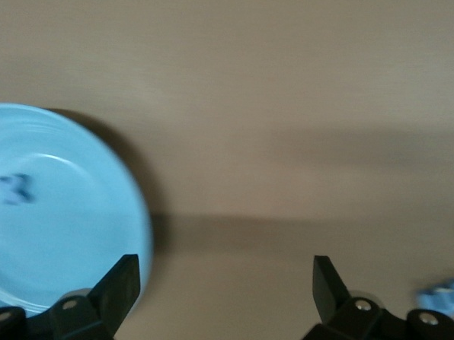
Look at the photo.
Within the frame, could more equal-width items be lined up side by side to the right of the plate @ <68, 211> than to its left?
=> yes
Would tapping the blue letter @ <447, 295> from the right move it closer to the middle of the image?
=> yes
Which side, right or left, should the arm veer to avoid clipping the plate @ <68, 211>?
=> right
